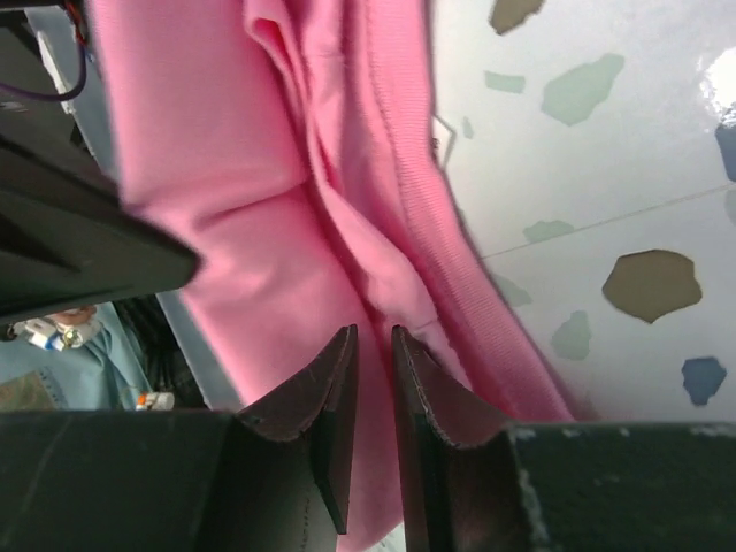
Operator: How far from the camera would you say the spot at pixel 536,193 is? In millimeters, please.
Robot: 100
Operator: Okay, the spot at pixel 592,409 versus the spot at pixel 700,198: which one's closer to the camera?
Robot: spot at pixel 700,198
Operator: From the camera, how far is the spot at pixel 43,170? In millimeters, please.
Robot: 131
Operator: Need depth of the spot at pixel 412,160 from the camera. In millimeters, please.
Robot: 124
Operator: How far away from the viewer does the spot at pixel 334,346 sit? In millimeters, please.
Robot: 122
